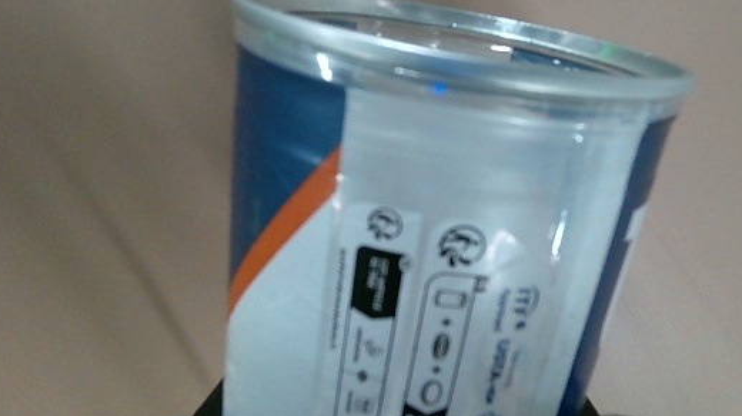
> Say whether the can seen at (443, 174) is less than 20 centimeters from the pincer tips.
Yes.
